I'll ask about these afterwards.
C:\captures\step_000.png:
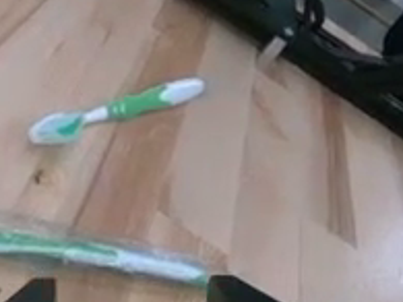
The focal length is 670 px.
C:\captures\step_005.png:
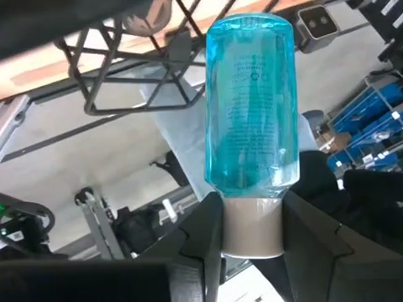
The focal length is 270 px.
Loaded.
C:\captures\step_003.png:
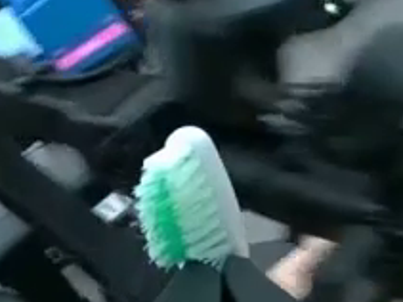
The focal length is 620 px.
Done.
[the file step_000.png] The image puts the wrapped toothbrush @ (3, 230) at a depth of 25.9 centimetres.
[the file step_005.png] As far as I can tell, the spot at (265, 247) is 8.8 centimetres from the camera.
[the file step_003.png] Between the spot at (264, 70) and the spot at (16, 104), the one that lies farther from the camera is the spot at (16, 104).
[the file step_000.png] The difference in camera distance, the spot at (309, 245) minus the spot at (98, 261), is 12.5 centimetres.
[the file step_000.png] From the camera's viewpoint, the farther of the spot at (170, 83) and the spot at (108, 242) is the spot at (170, 83).
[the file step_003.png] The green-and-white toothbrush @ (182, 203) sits 11.5 centimetres from the camera.
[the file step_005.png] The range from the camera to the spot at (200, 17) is 27.2 centimetres.
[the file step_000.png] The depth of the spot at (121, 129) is 37.4 centimetres.
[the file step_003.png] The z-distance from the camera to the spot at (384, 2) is 460.2 centimetres.
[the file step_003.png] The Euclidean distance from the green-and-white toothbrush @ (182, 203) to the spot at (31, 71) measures 33.8 centimetres.
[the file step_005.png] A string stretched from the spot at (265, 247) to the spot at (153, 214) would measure 309.2 centimetres.
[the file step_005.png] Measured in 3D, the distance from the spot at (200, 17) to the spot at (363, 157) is 523.5 centimetres.
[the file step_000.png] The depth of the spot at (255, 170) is 43.2 centimetres.
